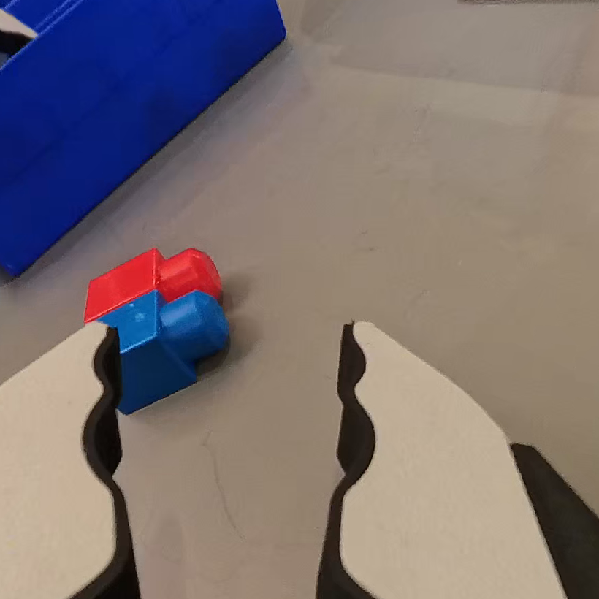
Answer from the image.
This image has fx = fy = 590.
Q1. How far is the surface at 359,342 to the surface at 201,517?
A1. The segment joining the surface at 359,342 and the surface at 201,517 has a length of 11.1 centimetres.

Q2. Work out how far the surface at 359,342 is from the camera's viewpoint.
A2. The surface at 359,342 is at a depth of 11.8 centimetres.

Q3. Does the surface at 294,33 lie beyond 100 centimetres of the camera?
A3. No.

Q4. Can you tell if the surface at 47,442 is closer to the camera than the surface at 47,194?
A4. Yes.

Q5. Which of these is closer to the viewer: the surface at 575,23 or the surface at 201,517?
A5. Looking at the surface at 575,23 and the surface at 201,517, what sits nearer the lens is the surface at 201,517.

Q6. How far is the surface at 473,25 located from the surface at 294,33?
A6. The surface at 294,33 lies at a distance from the surface at 473,25 of about 15.4 centimetres.

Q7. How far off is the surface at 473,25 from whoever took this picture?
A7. Seen from the camera, the surface at 473,25 lies at a depth of 35.0 centimetres.

